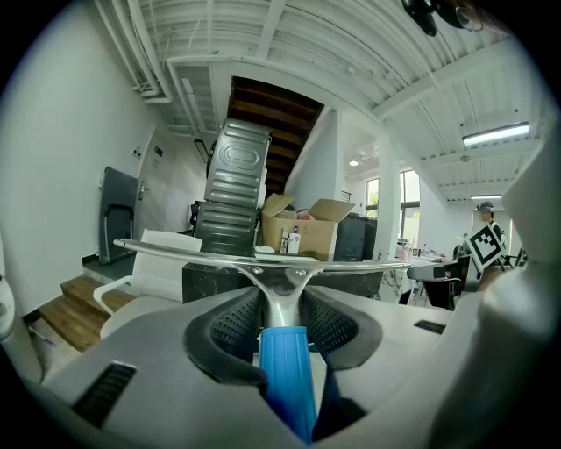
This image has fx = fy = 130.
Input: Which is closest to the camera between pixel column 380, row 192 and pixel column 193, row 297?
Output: pixel column 193, row 297
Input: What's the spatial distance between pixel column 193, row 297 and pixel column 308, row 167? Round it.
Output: 2.3 metres
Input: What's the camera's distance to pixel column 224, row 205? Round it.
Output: 1.1 metres
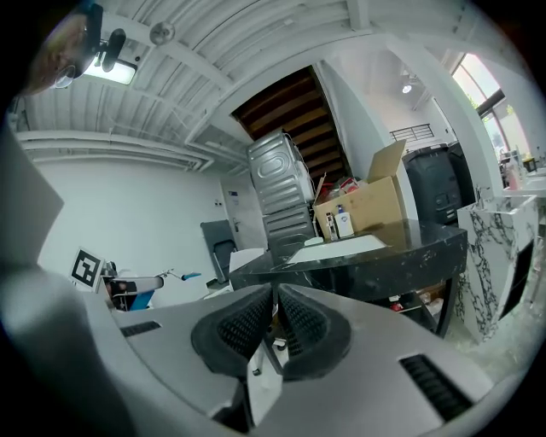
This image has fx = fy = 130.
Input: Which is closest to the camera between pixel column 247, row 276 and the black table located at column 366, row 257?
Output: the black table located at column 366, row 257
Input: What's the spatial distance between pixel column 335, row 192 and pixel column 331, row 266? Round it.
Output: 0.8 metres
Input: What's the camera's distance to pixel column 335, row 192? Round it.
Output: 1.0 metres
